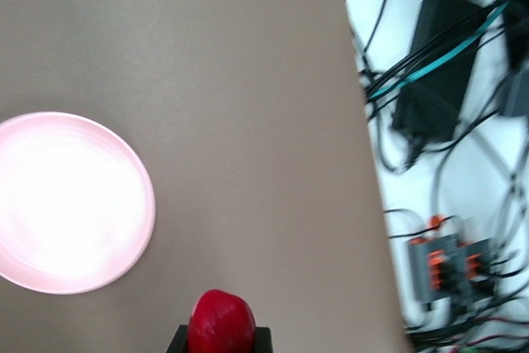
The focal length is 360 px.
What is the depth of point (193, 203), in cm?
44.8
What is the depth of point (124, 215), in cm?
42.2
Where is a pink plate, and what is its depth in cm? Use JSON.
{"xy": [55, 203], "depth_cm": 40.3}
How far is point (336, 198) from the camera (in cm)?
49.1
